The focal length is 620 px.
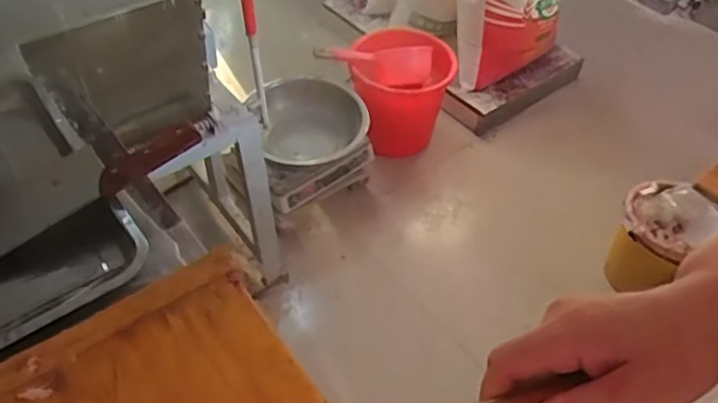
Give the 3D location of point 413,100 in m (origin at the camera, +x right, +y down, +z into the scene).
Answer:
(0.159, -0.300, 1.836)

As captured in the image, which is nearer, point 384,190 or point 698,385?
point 698,385

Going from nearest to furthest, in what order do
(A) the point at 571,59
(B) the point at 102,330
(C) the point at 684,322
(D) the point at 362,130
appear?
(C) the point at 684,322
(B) the point at 102,330
(D) the point at 362,130
(A) the point at 571,59

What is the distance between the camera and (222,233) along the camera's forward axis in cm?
191.4

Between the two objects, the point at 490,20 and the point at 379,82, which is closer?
the point at 379,82

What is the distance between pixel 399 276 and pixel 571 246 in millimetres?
686

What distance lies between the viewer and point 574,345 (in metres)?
0.354

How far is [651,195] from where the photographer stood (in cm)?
163.1

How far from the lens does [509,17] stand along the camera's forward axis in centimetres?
211.0

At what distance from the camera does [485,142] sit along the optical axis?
7.352 feet

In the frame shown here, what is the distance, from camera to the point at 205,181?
171.5 cm

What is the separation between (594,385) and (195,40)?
3.167 feet

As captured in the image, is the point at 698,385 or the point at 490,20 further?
the point at 490,20

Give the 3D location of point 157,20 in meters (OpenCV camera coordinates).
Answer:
(-0.332, -0.298, 1.006)

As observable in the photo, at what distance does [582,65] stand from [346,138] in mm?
1253

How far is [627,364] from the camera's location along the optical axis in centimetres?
34.5

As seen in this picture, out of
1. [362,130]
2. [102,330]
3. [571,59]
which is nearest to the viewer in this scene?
[102,330]

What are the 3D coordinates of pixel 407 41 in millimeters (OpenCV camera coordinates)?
(146, -479, 1861)

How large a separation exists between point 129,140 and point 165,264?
0.639 meters

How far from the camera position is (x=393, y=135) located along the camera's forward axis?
1.895 meters

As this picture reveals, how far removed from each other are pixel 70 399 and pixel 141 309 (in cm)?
9.2

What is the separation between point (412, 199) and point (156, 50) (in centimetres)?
110.6

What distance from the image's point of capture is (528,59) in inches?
91.88
